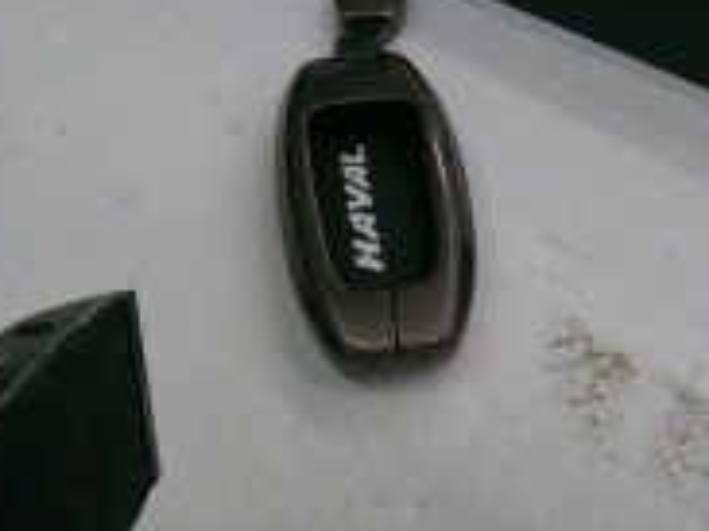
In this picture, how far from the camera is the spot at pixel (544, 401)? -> 0.162 metres, roughly.
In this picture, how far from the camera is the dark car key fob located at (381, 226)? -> 0.178 metres, roughly.
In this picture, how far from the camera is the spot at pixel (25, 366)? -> 0.076 metres, roughly.
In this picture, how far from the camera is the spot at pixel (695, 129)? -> 0.207 metres, roughly.
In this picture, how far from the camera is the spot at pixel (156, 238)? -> 0.197 metres, roughly.
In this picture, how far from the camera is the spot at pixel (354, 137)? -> 0.192 metres, roughly.
